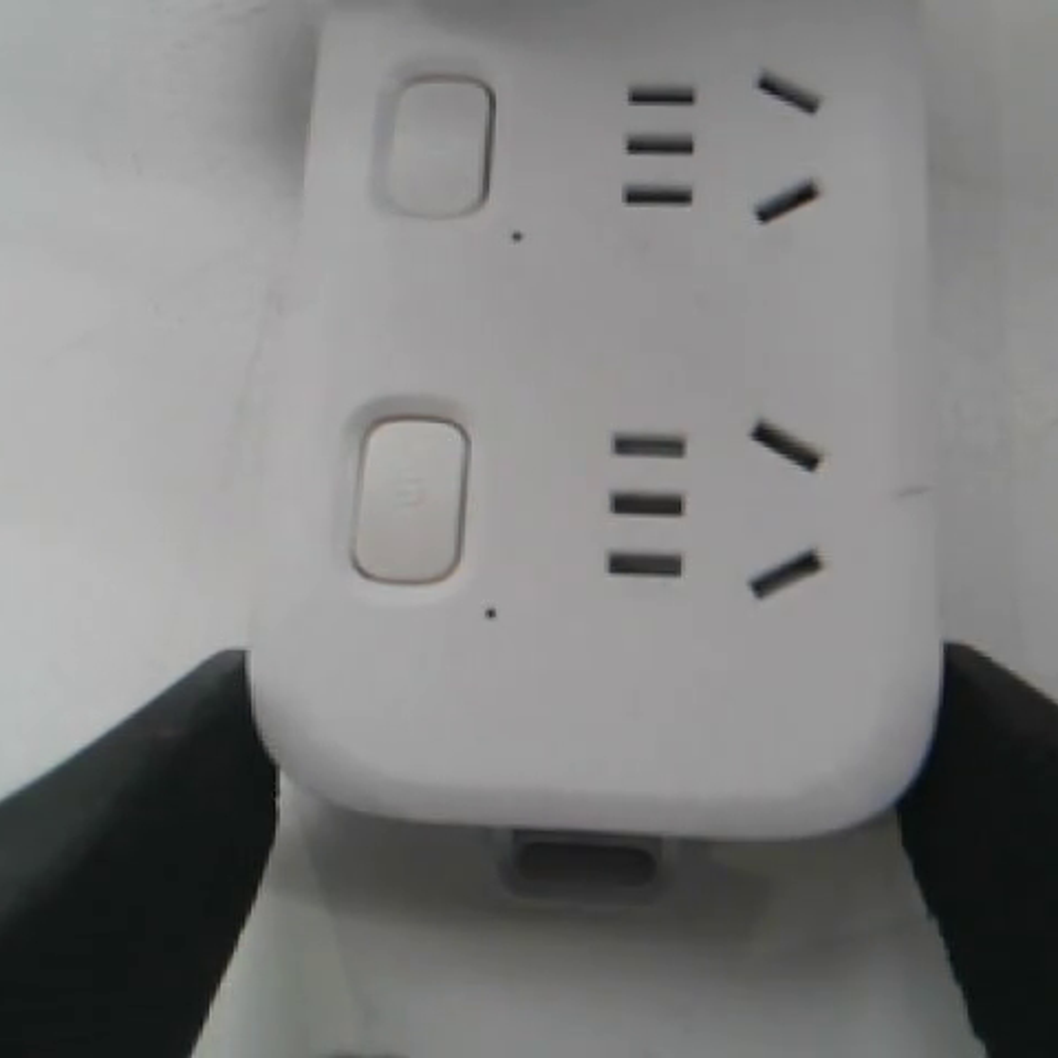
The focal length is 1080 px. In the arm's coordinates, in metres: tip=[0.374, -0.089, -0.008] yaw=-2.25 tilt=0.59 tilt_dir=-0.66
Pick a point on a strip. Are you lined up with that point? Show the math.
Strip: pixel (587, 662)
Spot straight below the gripper: (597, 769)
Gap right in the image ≈ -0.002 m
Gap up in the image ≈ 0.010 m
Image right, in the arm's axes = (cos(yaw), sin(yaw)) = (cos(-2.25), sin(-2.25)) = (-0.628, -0.778)
Image up, in the arm's axes = (-sin(yaw), cos(yaw)) = (0.778, -0.628)
Move = gap right * image right + gap up * image up = -0.002 * (-0.628, -0.778) + 0.010 * (0.778, -0.628) = (0.009, -0.005) m
Goal = tip + move = (0.374, -0.089) + (0.009, -0.005) = (0.383, -0.094) m
Distance to move = sqrt(0.009^2 + (-0.005)^2) = 0.010 m
Lined up (within 0.02 m)? 0.010 < 0.02, so yes
